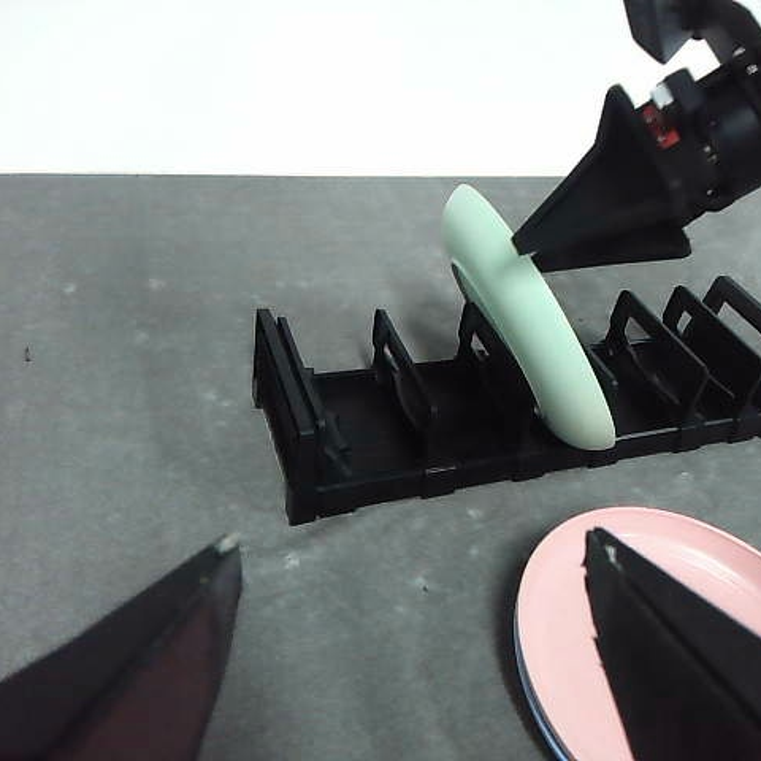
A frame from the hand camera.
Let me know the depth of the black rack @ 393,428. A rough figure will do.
51cm
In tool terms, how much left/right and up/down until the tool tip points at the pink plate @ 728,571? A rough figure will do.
Right: 20cm, down: 20cm
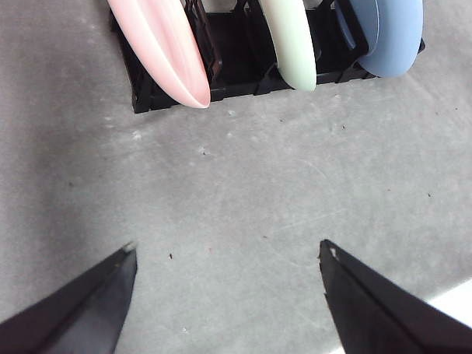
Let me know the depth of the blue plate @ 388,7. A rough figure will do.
39cm
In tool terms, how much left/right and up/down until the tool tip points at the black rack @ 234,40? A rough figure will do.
Right: 1cm, up: 6cm
